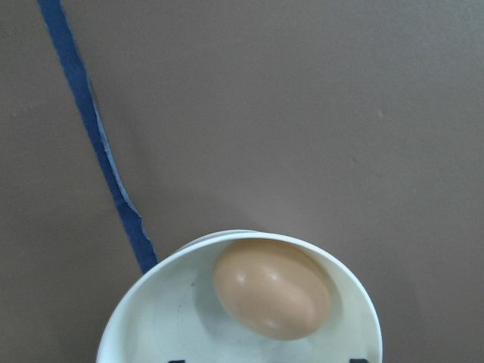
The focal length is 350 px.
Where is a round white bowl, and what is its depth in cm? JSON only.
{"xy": [347, 302], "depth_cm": 17.3}
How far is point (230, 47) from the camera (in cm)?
17.3
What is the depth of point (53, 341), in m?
0.182
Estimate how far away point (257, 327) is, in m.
0.158
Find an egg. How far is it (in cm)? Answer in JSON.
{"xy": [271, 287], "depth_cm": 15.5}
